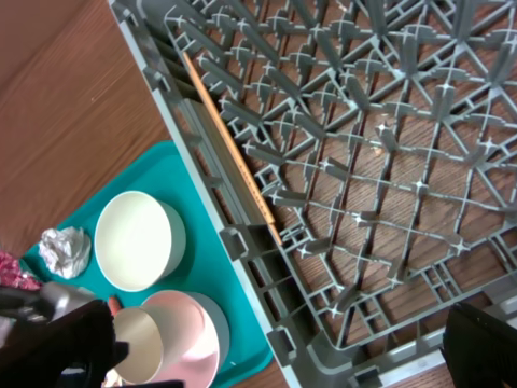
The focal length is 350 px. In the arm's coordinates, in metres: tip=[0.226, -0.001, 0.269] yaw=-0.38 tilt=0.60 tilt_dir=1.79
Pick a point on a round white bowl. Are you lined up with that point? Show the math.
Round white bowl: pixel (141, 230)
Where the gripper would land if lowered straight down: (377, 242)
Gap right in the image ≈ -0.274 m
Gap up in the image ≈ 0.006 m
Image right, in the arm's axes = (cos(yaw), sin(yaw)) = (cos(-0.38), sin(-0.38)) = (0.929, -0.371)
Image up, in the arm's axes = (-sin(yaw), cos(yaw)) = (0.371, 0.929)
Move = gap right × image right + gap up × image up = -0.274 × (0.929, -0.371) + 0.006 × (0.371, 0.929) = (-0.252, 0.107) m
Goal = tip + move = (0.226, -0.001) + (-0.252, 0.107) = (-0.026, 0.106) m
Length of the move = √((-0.252)² + 0.107²) = 0.274 m
Lined up (within 0.02 m)? 0.274 ≥ 0.02, so no
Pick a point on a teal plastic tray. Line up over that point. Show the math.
Teal plastic tray: pixel (155, 176)
Where the gripper would land if lowered straight down: (377, 242)
Gap right in the image ≈ -0.288 m
Gap up in the image ≈ 0.076 m
Image right, in the arm's axes = (cos(yaw), sin(yaw)) = (cos(-0.38), sin(-0.38)) = (0.929, -0.371)
Image up, in the arm's axes = (-sin(yaw), cos(yaw)) = (0.371, 0.929)
Move = gap right × image right + gap up × image up = -0.288 × (0.929, -0.371) + 0.076 × (0.371, 0.929) = (-0.239, 0.177) m
Goal = tip + move = (0.226, -0.001) + (-0.239, 0.177) = (-0.013, 0.176) m
Length of the move = √((-0.239)² + 0.177²) = 0.297 m
Lined up already (within 0.02 m)? 0.297 ≥ 0.02, so no
